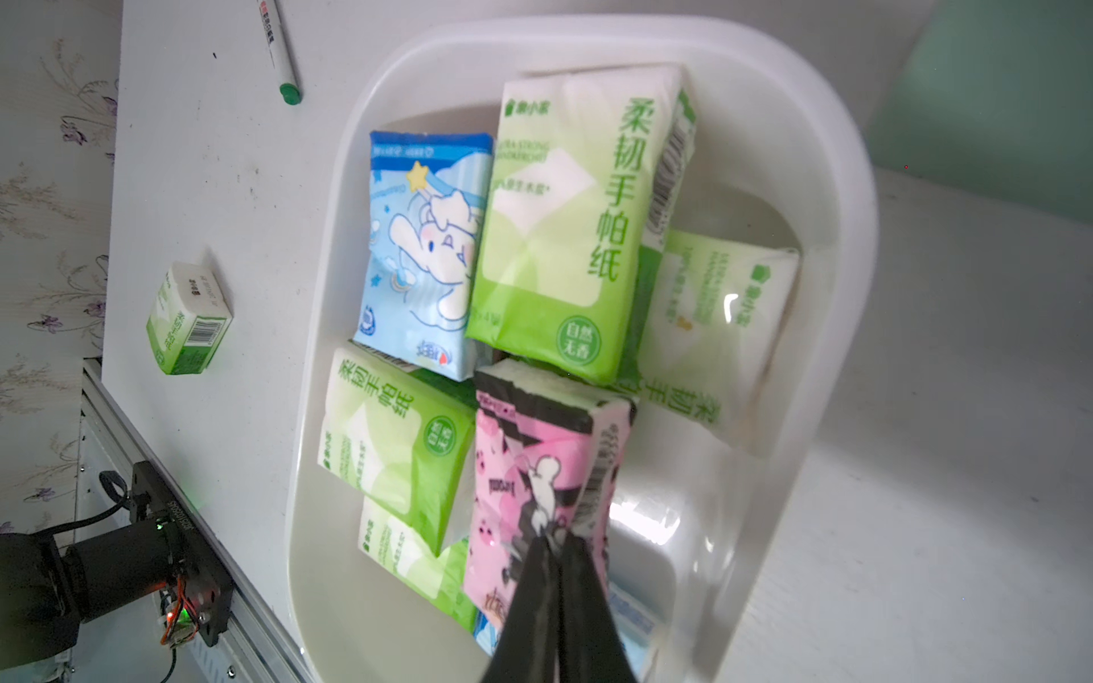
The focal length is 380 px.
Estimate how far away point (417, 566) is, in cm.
17.1
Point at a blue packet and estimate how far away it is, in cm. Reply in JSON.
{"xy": [430, 172], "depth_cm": 12.3}
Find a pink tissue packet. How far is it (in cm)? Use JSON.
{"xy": [552, 425], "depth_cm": 8.5}
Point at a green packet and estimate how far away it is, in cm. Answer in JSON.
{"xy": [594, 131], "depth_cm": 9.7}
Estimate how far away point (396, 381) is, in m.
0.137
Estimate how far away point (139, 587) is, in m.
0.342
